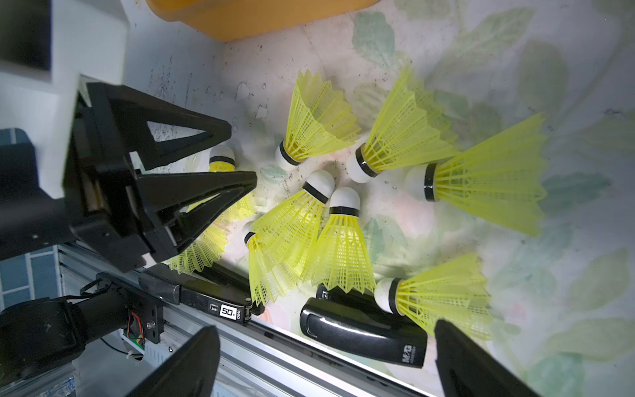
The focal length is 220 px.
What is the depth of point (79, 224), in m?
0.114
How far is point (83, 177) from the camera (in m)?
0.121
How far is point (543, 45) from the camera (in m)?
0.144
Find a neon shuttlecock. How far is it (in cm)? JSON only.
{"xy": [322, 128], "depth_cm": 18.4}
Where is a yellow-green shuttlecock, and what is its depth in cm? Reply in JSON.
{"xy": [287, 228], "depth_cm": 19.8}
